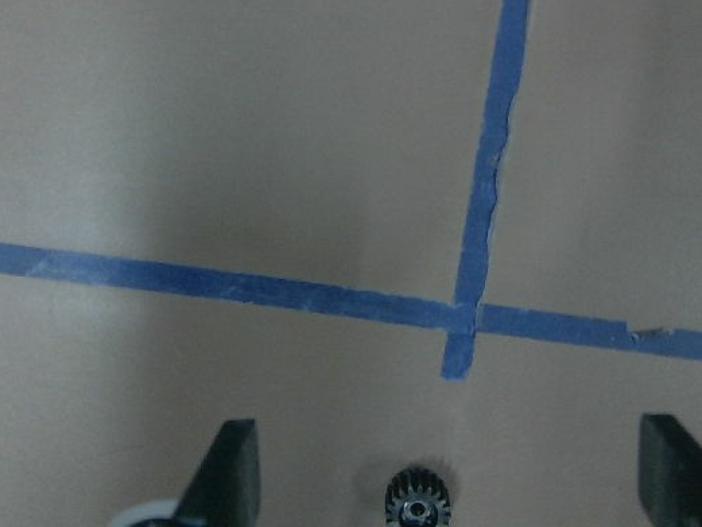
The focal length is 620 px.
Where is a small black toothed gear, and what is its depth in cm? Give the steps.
Position in the image: (417, 496)
Endpoints: (386, 496), (448, 496)
Span in pixels = 448 - 386 = 62 px
Real span ~ 2.1 cm
Depth = focal length * real span / span in pixels = 620 * 2.1 / 62 = 21.0 cm
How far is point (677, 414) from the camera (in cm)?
21.4
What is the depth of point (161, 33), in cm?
19.5
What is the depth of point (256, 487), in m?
0.145
